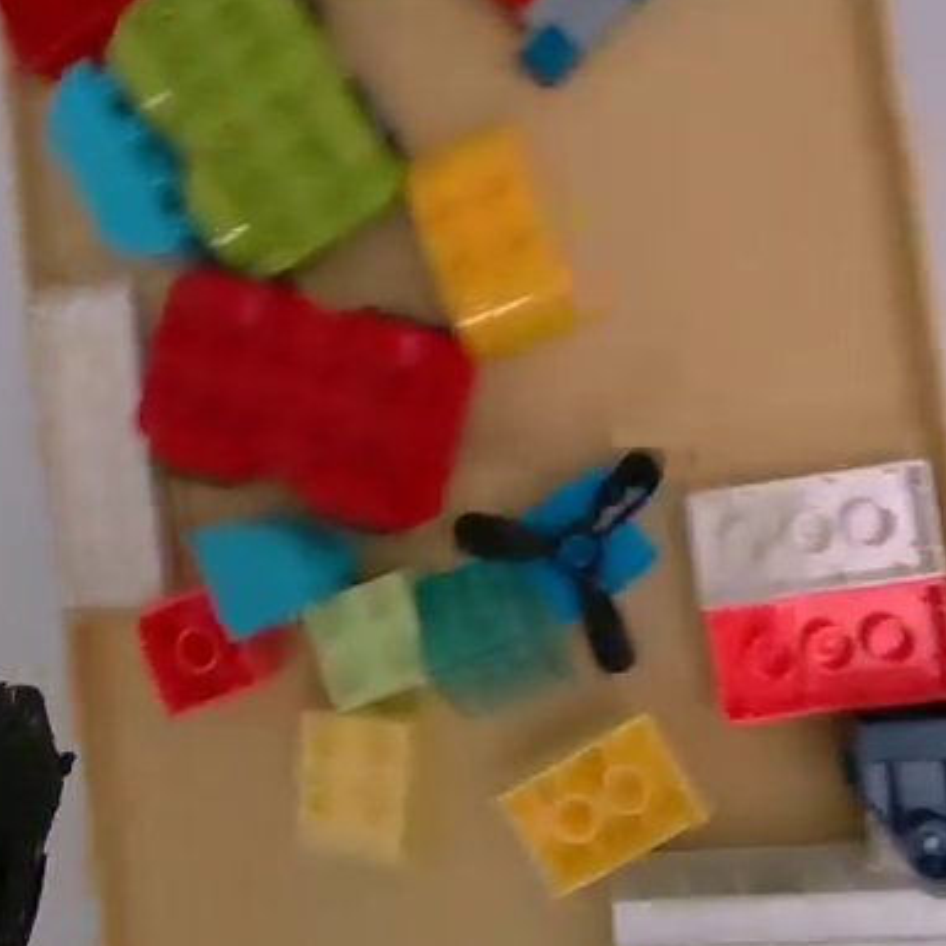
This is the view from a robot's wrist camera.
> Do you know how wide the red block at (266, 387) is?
~5.0 cm
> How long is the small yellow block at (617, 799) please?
~4.8 cm
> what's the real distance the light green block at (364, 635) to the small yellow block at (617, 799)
~8.3 cm
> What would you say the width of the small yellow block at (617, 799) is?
~3.2 cm
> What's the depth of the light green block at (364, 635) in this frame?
~27.2 cm
